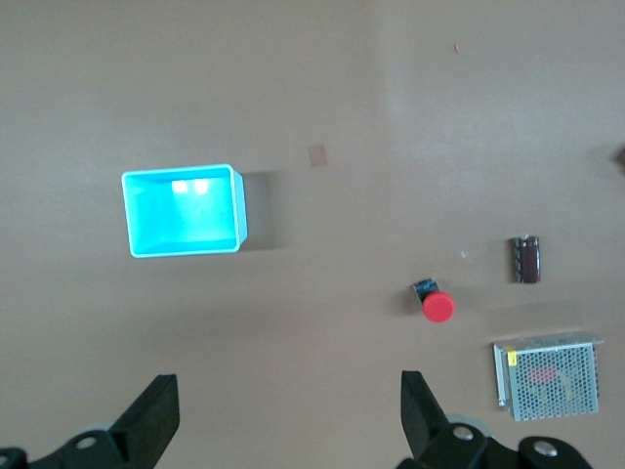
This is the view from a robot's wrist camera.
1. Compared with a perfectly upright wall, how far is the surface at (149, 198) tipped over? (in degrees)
7 deg.
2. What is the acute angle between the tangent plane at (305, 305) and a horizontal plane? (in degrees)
0 deg.
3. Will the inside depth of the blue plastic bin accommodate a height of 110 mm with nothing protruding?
No.
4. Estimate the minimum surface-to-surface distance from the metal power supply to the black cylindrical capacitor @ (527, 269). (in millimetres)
82 mm.
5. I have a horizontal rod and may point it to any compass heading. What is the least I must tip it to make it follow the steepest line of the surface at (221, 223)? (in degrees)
1 deg.
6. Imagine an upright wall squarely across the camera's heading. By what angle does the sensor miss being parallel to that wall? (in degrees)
82 deg.
